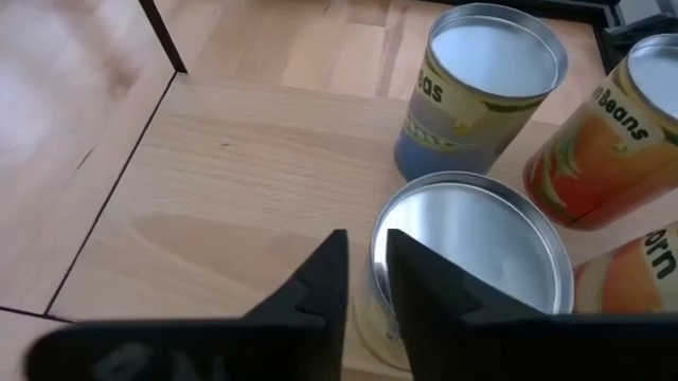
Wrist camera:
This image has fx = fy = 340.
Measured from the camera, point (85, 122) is 0.315 m away.
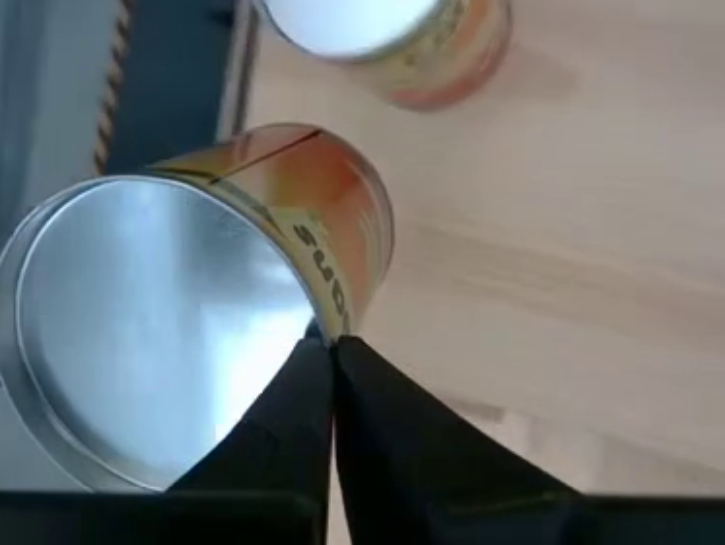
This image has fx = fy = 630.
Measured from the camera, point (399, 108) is 0.273 m away.
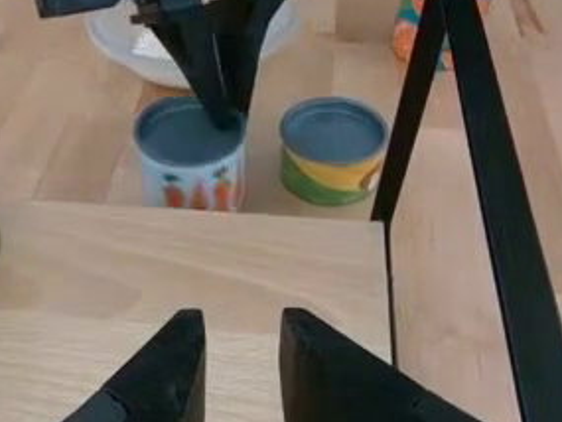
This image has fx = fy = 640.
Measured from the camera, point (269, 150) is 0.429 m away.
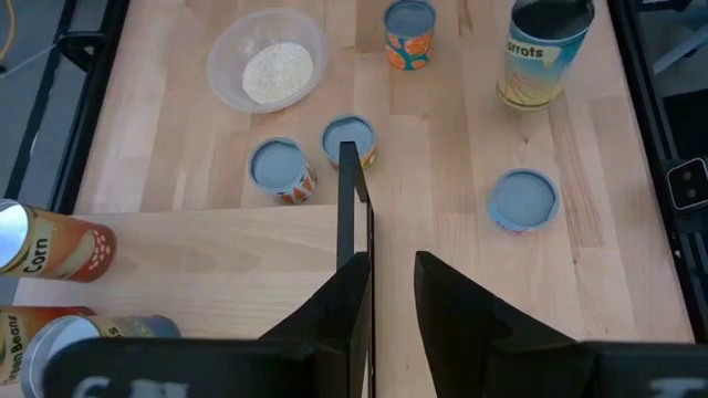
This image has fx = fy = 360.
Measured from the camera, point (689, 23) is 1.108 m away.
